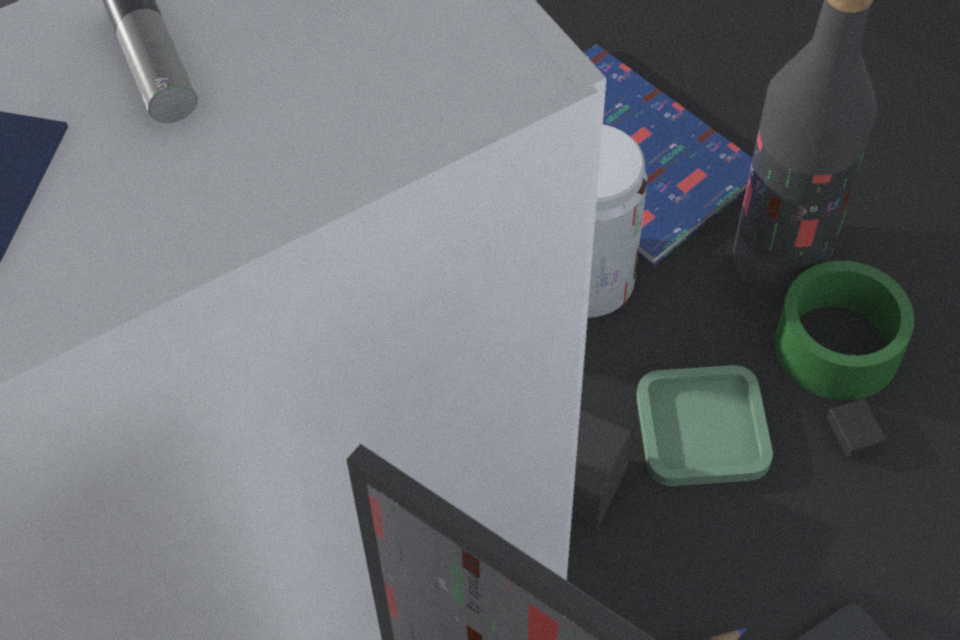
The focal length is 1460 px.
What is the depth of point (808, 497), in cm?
105.0
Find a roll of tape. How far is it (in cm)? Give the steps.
Position in the image: (857, 297)
Edge pixels: (821, 396), (865, 265)
Span in pixels = sqrt((865 - 821)^2 + (396 - 265)^2) = 138 px
True span ≈ 10.5 cm
Depth = focal length * true span / span in pixels = 1460 * 10.5 / 138 = 111.1 cm
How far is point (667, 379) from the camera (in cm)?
109.5
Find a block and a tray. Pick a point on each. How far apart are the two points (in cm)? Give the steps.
Block: pixel (856, 428), depth ≈ 106.4 cm
Tray: pixel (703, 425), depth ≈ 108.1 cm
Gap in the image plane ≈ 10.9 cm
Depth gap = 108.1 - 106.4 = 1.7 cm
Total distance = sqrt(gap in the image plane^2 + depth gap^2) = sqrt(10.9^2 + 1.7^2) = 11.0 cm
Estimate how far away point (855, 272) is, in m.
1.101
